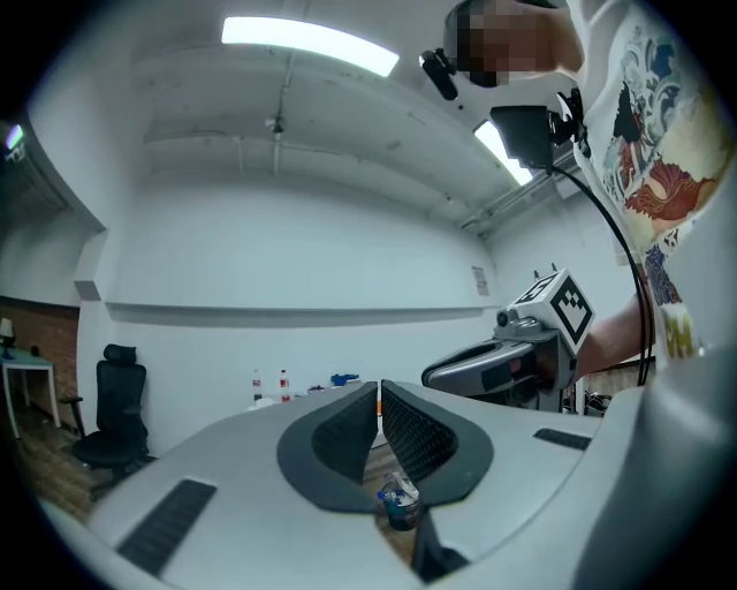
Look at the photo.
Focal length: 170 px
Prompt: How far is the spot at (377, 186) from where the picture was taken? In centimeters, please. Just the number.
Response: 215.8

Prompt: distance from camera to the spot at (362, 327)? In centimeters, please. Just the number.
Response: 182.9

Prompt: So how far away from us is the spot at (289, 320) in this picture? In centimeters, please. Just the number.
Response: 153.1

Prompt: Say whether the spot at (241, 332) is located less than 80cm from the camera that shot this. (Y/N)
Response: N

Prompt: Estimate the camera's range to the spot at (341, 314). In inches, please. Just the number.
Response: 69.8

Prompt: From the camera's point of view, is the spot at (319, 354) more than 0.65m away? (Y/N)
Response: Y

